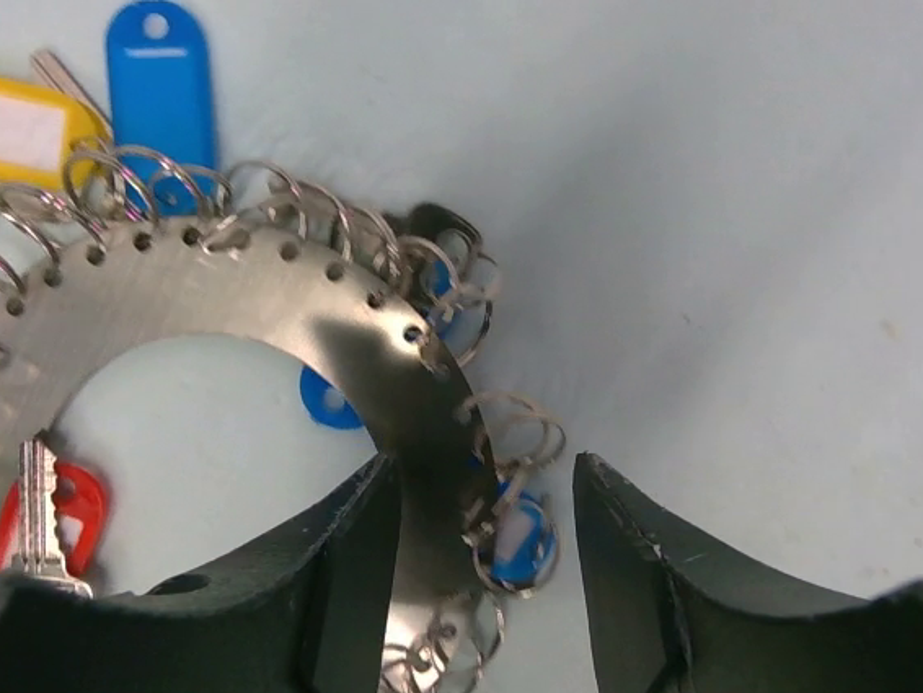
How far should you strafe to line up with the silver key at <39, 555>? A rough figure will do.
Left: 4 inches.
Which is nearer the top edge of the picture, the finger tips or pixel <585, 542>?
The finger tips.
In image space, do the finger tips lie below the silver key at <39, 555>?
No.
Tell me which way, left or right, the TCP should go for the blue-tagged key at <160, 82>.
Left.
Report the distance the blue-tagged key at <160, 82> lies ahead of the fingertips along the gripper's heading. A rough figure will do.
3 inches.
